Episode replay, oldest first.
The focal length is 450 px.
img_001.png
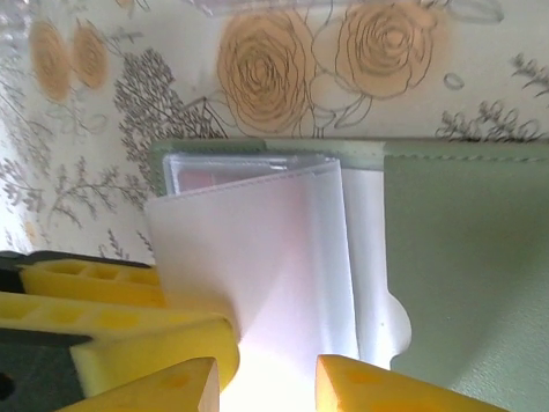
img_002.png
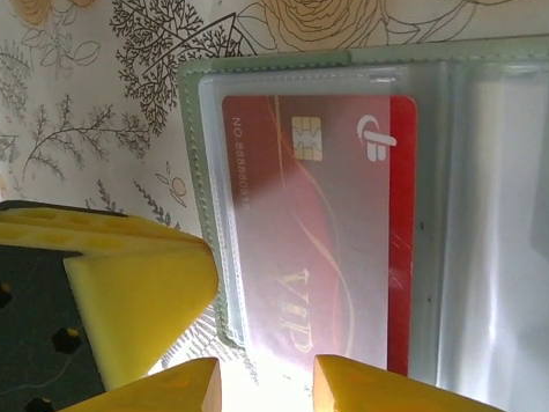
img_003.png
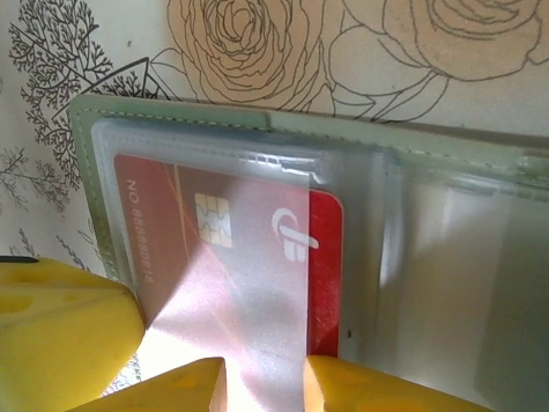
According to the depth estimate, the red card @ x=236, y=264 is 9.6 cm from the camera.
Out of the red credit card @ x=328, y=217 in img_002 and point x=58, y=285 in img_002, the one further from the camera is the red credit card @ x=328, y=217 in img_002.
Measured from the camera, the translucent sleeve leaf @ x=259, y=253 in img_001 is 11.6 cm away.
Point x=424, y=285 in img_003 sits 8.0 cm from the camera.
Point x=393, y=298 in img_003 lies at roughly 8.5 cm from the camera.
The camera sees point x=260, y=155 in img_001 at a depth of 15.0 cm.
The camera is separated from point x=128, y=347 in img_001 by 9.2 cm.
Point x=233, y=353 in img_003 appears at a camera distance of 10.8 cm.
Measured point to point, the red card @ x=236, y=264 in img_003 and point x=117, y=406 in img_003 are 3.6 cm apart.
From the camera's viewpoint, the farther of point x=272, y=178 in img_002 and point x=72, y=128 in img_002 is point x=72, y=128 in img_002.
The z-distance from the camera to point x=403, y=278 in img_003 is 8.2 cm.
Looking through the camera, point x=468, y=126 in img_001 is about 10.7 cm away.
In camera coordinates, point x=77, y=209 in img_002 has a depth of 14.6 cm.
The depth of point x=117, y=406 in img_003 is 6.9 cm.
